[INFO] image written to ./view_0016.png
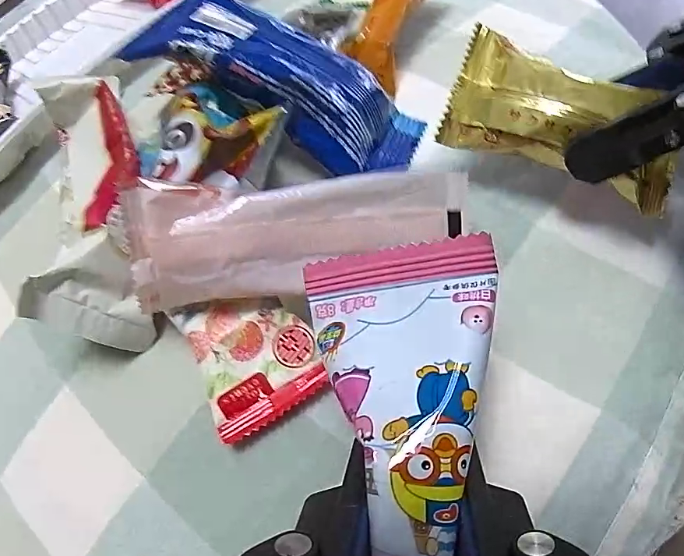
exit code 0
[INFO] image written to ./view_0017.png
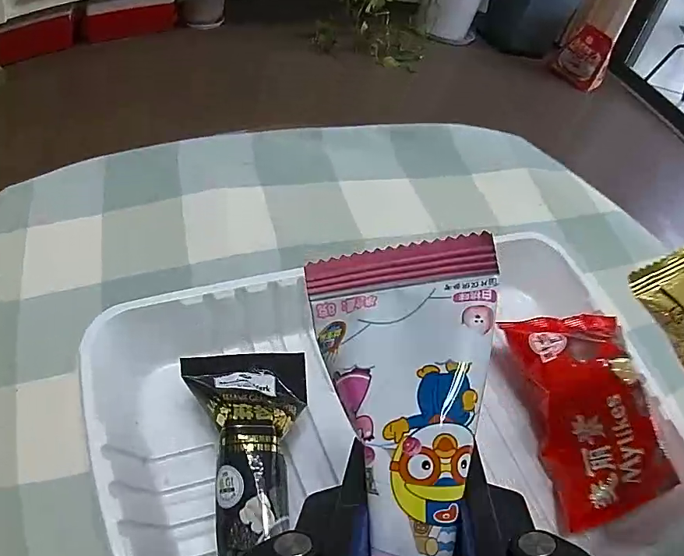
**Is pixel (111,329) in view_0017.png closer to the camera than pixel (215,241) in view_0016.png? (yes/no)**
no

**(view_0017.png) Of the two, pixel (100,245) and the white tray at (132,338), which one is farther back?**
pixel (100,245)

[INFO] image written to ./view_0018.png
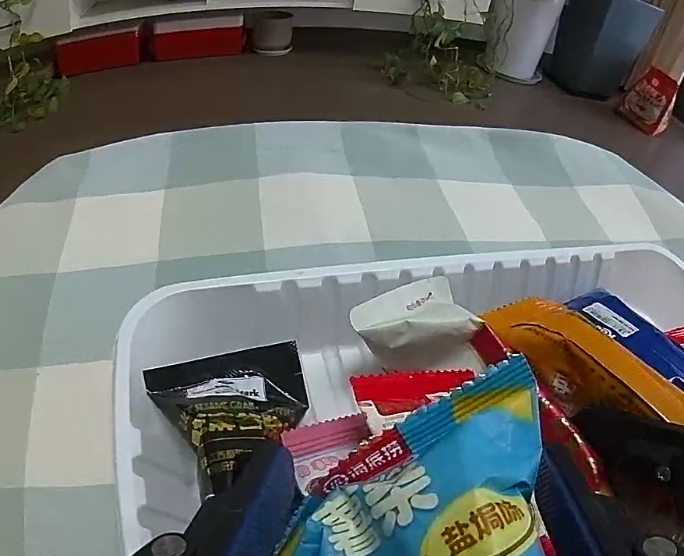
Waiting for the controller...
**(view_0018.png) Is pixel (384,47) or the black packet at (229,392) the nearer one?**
black packet at (229,392)

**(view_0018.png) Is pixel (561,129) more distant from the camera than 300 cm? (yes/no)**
no

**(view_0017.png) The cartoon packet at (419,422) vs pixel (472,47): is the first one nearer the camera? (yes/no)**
yes

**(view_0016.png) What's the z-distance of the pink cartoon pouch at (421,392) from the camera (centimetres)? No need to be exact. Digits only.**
10

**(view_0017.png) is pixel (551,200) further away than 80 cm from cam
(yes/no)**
no

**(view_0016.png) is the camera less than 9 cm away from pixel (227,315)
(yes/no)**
no

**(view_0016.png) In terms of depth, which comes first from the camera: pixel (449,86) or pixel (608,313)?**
pixel (608,313)

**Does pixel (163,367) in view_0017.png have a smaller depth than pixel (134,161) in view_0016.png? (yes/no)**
no

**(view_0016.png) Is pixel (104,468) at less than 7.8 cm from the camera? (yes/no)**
no

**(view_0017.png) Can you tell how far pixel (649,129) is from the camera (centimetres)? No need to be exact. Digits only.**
183

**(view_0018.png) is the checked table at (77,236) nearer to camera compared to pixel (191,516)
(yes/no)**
no

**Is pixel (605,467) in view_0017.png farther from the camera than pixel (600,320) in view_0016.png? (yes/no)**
yes

